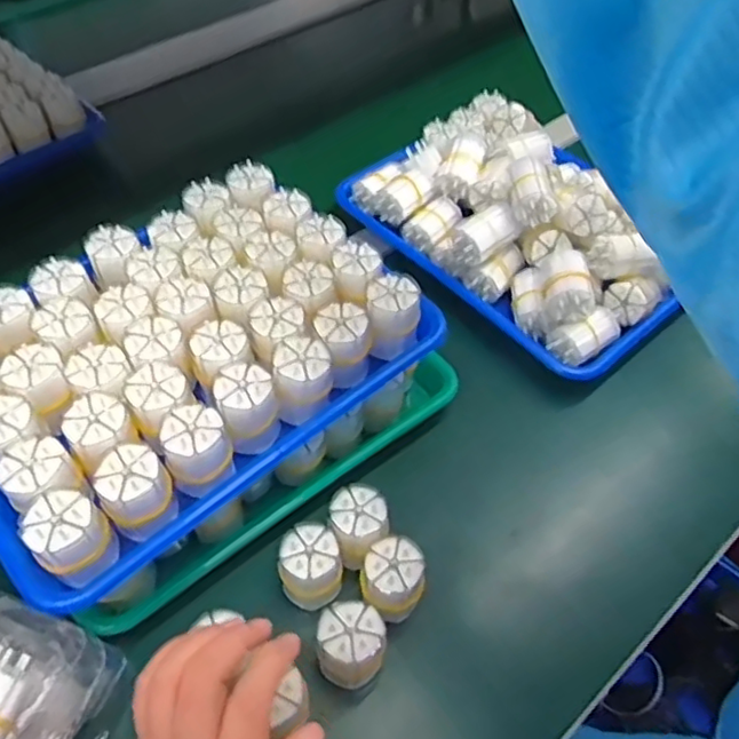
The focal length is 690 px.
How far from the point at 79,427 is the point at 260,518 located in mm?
162

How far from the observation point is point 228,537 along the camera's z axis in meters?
0.51

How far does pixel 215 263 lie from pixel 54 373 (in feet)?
0.45

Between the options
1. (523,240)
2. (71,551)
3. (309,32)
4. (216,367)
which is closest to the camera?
(71,551)

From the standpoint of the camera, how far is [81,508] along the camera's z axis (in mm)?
382

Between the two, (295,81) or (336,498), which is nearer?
(336,498)

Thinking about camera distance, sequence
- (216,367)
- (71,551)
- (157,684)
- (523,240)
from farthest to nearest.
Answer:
(523,240)
(216,367)
(71,551)
(157,684)

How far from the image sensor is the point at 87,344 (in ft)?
1.48

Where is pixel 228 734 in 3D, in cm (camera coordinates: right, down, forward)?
(-6.5, 16.7, 31.5)

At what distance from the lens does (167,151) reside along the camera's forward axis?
83.8 cm

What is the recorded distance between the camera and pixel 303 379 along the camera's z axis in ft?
1.45

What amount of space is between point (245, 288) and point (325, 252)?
0.07 m

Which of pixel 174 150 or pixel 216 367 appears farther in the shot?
pixel 174 150

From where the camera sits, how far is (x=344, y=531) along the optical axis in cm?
45.4

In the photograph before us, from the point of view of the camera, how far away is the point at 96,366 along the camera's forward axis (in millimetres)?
442

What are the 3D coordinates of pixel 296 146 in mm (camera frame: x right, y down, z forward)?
(-90, -277, 857)

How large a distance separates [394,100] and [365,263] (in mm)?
383

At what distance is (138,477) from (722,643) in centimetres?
62.1

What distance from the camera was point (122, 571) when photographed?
416 millimetres

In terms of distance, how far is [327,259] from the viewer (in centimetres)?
50.8

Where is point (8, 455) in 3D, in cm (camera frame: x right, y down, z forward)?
(-20.9, 5.0, 39.9)

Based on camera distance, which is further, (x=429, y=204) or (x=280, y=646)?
(x=429, y=204)

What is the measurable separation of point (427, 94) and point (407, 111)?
3.2cm
